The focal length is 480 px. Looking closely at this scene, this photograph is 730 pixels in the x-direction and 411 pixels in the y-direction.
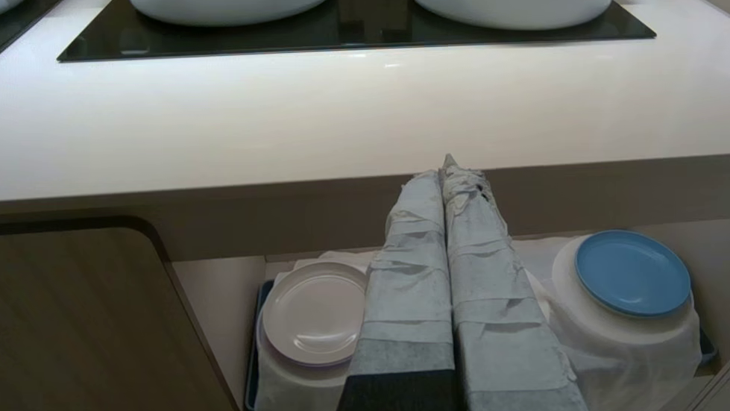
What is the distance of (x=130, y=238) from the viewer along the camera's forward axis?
0.453 metres

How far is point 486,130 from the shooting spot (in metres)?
0.475

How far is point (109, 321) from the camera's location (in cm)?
53.3

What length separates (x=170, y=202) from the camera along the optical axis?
43.5 cm

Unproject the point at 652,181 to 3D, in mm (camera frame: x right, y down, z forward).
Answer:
(282, -23, 449)

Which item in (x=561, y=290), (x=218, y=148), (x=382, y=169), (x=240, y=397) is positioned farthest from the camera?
(x=561, y=290)

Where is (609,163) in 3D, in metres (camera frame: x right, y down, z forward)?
(0.229, -0.039, 0.432)

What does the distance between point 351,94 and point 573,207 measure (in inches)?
10.50

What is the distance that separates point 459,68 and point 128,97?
0.379 metres

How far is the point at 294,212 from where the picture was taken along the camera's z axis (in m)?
0.449

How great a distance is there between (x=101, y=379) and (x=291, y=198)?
0.376 metres

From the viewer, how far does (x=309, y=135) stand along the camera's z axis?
0.482 metres

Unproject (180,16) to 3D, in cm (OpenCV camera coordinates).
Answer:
(-24.9, -25.5, 67.2)

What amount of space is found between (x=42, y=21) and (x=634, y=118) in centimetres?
80.2

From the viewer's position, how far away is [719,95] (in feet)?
1.694

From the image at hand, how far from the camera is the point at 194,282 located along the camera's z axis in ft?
1.872

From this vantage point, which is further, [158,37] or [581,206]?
[158,37]

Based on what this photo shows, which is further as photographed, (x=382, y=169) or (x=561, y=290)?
(x=561, y=290)

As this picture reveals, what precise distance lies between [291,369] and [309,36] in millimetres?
489

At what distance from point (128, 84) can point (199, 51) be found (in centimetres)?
10.3

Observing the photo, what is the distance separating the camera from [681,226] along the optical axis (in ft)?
2.717

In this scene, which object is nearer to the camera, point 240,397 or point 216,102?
point 216,102

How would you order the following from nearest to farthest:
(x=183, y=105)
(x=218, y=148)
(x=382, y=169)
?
(x=382, y=169)
(x=218, y=148)
(x=183, y=105)
